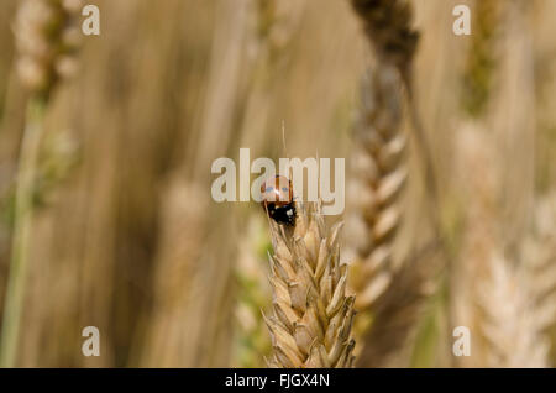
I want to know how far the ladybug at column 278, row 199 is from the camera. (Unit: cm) roughly 14.5cm
